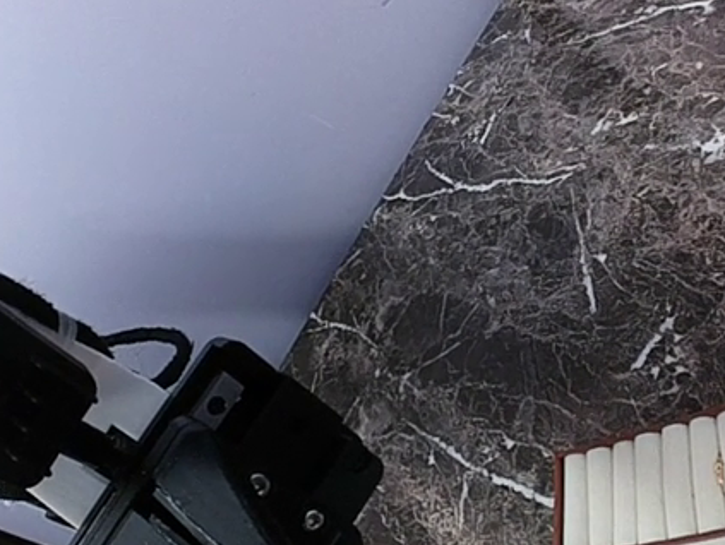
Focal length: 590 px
Camera-to-spot at pixel 429,59 range in cm? Leave out the unit.
72.7

Distance of the spot at pixel 429,59 relative to the spot at pixel 290,230 in cm? Leave out the unit.
28.6

what is distance of the spot at pixel 693,173 to the camera
[cm] Leave out the unit.
34.3

From the camera's point of view, is the spot at pixel 290,230 or the spot at pixel 612,470 farther away?
spot at pixel 290,230

